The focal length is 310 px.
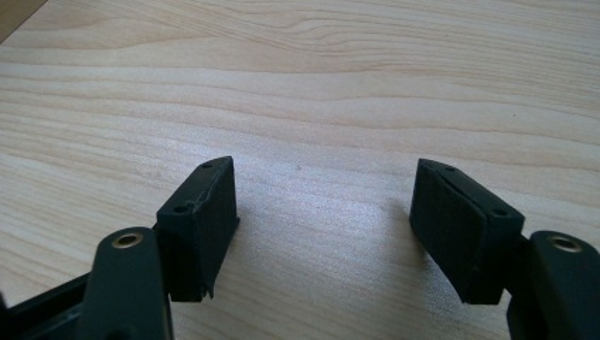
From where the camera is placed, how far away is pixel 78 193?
0.11 m

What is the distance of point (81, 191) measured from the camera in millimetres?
110

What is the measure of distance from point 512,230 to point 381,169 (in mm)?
58

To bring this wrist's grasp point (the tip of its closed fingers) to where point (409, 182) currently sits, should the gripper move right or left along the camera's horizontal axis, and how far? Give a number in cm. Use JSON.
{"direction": "right", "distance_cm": 3.2}

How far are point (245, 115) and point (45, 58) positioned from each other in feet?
0.34

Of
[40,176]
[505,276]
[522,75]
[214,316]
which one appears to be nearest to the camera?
[505,276]

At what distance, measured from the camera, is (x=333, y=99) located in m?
0.13

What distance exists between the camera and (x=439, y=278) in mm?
97

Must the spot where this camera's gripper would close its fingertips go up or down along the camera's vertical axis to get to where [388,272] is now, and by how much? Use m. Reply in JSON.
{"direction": "down", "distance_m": 0.026}

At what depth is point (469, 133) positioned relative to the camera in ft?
0.41

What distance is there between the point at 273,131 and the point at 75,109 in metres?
0.09

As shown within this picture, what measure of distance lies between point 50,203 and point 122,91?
5.4 cm

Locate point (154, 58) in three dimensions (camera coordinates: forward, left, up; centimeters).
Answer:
(14.4, 6.8, 5.2)

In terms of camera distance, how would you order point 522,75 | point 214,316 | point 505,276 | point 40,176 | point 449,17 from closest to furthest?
point 505,276
point 214,316
point 40,176
point 522,75
point 449,17

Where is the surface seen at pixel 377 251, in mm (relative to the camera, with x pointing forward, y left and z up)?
(101, -25, -27)

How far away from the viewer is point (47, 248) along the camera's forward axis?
100mm

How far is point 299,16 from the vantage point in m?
0.16

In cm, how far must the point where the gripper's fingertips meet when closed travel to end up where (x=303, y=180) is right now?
0.8

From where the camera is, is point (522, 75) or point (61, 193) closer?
point (61, 193)

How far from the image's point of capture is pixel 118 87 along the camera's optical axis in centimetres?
13.5

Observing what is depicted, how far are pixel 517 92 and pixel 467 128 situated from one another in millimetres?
34

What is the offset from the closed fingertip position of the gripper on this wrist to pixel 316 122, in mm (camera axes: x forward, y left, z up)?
(14, 2, 26)

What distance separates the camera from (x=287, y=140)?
12.2 centimetres

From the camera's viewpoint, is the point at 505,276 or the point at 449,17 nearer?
the point at 505,276

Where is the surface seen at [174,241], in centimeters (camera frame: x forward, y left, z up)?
(6.1, 2.5, -1.4)

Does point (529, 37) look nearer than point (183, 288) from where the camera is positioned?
No

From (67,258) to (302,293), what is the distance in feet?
0.25
